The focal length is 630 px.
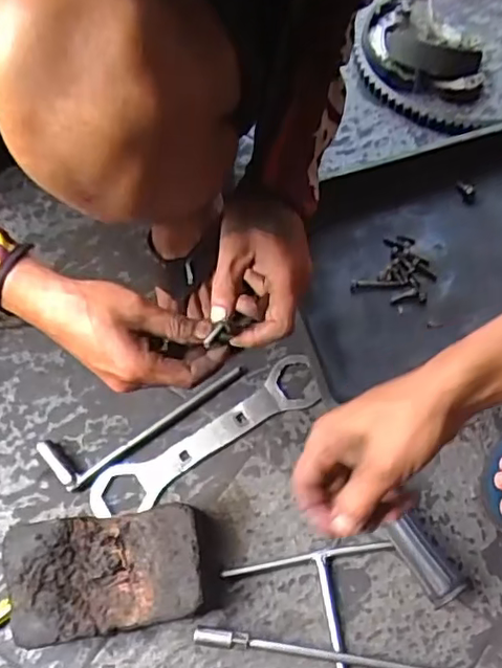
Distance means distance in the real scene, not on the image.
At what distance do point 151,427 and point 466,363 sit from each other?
357 millimetres

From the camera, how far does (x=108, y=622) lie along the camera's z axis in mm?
547

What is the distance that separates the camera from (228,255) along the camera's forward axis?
0.475 metres

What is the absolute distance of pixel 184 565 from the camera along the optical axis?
547 millimetres

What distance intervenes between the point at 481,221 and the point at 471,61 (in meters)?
0.194

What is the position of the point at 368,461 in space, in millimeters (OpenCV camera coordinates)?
(75, 82, 387)

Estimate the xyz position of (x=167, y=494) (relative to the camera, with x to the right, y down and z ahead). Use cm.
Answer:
(-8.4, 16.5, 63.0)

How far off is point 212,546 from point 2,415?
261 mm

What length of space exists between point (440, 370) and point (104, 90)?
0.819ft

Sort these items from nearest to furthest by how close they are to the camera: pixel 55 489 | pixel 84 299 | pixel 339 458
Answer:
1. pixel 339 458
2. pixel 84 299
3. pixel 55 489

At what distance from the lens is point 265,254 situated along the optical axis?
469 millimetres

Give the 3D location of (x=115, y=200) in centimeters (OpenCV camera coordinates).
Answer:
(-6.7, -6.5, 33.5)

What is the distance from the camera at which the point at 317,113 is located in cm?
52.0

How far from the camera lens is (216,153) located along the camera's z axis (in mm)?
404

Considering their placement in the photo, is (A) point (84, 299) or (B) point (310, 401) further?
(B) point (310, 401)

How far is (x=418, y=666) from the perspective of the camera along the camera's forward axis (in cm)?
54.5

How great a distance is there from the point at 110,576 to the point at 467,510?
0.356 m

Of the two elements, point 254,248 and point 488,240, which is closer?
point 254,248

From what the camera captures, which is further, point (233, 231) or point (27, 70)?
point (233, 231)

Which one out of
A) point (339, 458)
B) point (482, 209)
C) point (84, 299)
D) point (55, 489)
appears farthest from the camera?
point (482, 209)

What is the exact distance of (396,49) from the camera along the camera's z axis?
780 mm

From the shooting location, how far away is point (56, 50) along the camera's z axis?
0.294 metres

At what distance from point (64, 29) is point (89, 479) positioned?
17.32 inches
